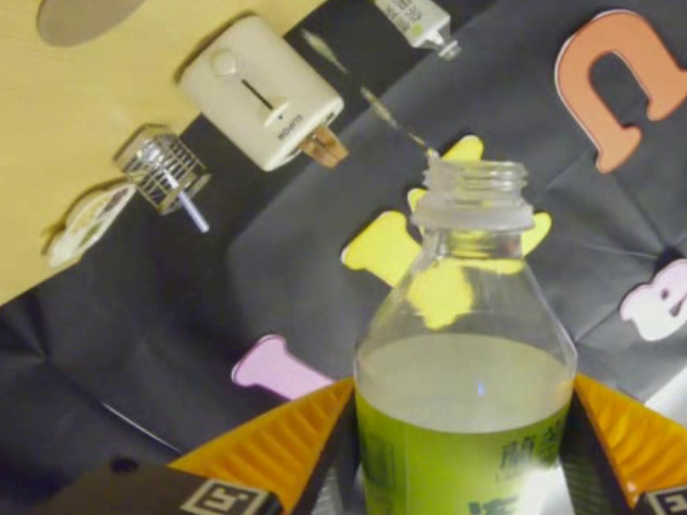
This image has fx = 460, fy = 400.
> Locate the bottle with one point.
(x=461, y=409)
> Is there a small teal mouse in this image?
no
> The spot at (x=274, y=181) from the spot at (x=500, y=379), distance?
about 73.2 cm
> How far off is the spot at (x=632, y=192) from whoever took this picture?
about 81.9 cm
